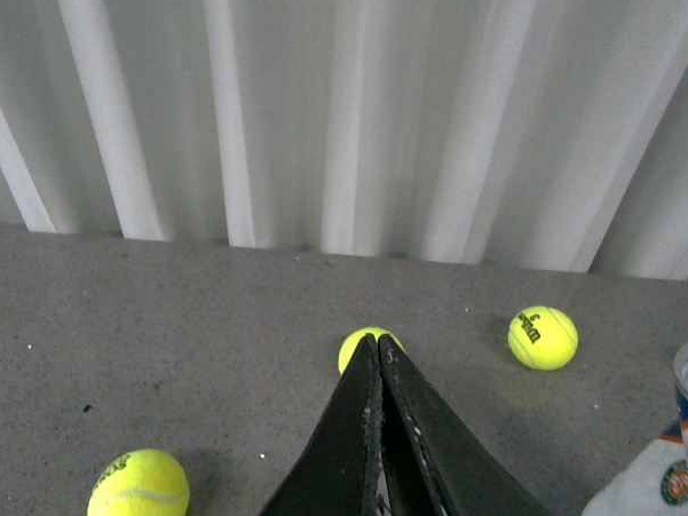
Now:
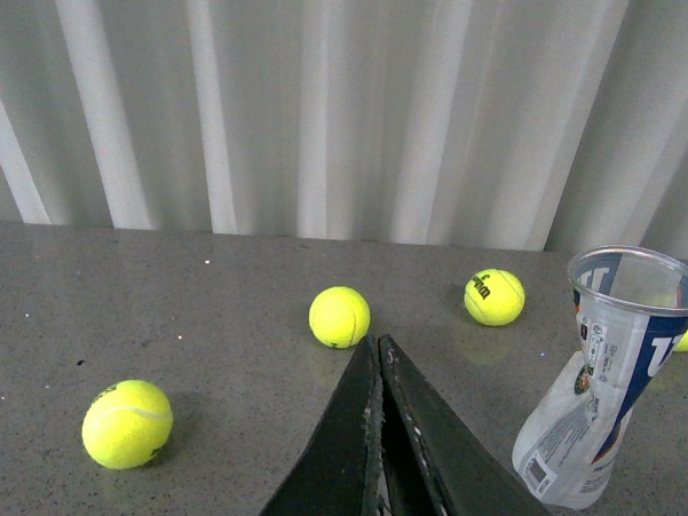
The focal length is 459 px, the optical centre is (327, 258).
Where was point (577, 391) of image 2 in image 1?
[667, 499]
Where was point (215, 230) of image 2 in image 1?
[232, 242]
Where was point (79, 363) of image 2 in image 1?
[86, 409]
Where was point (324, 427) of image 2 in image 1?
on the gripper
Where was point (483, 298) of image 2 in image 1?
[532, 341]
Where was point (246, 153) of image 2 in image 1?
[268, 163]
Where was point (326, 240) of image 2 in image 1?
[353, 257]
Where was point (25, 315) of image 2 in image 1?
[28, 346]
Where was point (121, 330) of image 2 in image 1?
[132, 367]
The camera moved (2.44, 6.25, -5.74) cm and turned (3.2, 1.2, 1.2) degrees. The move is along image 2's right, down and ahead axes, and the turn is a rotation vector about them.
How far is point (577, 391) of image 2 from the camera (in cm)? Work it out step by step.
Match in image 1: (667, 499)
Lens distortion: small
With the camera's turn undone = (667, 499) rotated by (-3.2, -1.2, -1.2) degrees = (668, 521)
Parallax in y = 521 - 391 = 130 px
Pixels from centre = 521 - 258 = 263 px
Depth = (focal length × move down - pixels from centre × move ahead) / parallax = (459 × 6.25 - 263 × (-5.74)) / 130 = (2868.75 - (-1509.62)) / 130 = 4378.37 / 130 = 33.7 cm
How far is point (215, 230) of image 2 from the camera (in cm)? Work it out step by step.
Match in image 1: (232, 242)
Lens distortion: small
With the camera's turn undone = (232, 242) rotated by (-3.2, -1.2, -1.2) degrees = (222, 270)
Parallax in y = 270 - 230 = 40 px
Pixels from centre = 270 - 258 = 12 px
Depth = (focal length × move down - pixels from centre × move ahead) / parallax = (459 × 6.25 - 12 × (-5.74)) / 40 = (2868.75 - (-68.88)) / 40 = 2937.63 / 40 = 73.4 cm
